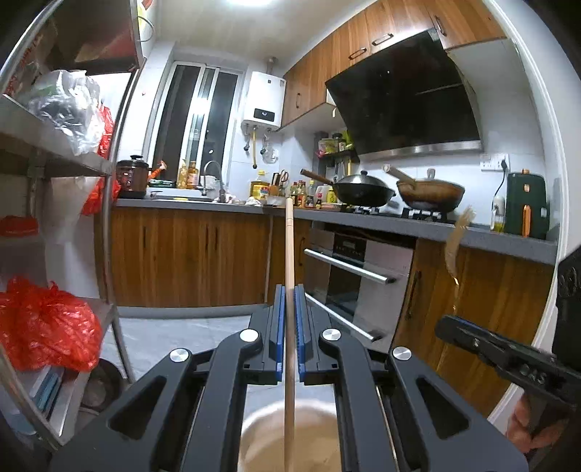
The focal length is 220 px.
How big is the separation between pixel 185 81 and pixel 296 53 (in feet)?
3.701

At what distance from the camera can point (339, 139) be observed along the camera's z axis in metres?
1.578

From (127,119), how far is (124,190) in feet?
2.343

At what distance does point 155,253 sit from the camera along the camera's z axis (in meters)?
1.209

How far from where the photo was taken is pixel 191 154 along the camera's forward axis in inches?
72.13

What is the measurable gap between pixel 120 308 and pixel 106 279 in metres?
0.897

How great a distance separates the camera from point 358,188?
3.532ft

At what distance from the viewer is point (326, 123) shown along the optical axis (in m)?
1.617

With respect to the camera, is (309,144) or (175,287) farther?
(309,144)

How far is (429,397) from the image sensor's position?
0.047 m

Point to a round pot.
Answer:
(261,428)

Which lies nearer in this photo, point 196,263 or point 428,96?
point 428,96

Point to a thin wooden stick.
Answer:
(289, 254)

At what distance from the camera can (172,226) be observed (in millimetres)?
1237

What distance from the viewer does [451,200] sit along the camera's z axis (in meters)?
0.685

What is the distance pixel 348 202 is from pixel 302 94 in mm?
1047

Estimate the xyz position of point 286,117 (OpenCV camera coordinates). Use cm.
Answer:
(-1.1, -107.1, 178.3)

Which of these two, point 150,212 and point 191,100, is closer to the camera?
point 150,212

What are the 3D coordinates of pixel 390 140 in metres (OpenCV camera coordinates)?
(0.616, -0.585, 1.152)
